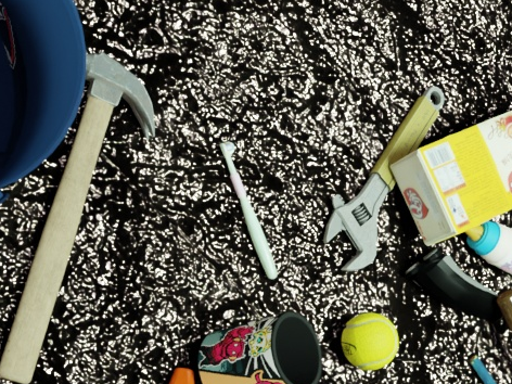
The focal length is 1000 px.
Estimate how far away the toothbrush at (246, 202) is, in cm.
107.8
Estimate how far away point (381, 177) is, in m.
1.18
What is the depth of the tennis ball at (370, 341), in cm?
113.5
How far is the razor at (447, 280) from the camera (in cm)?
123.2
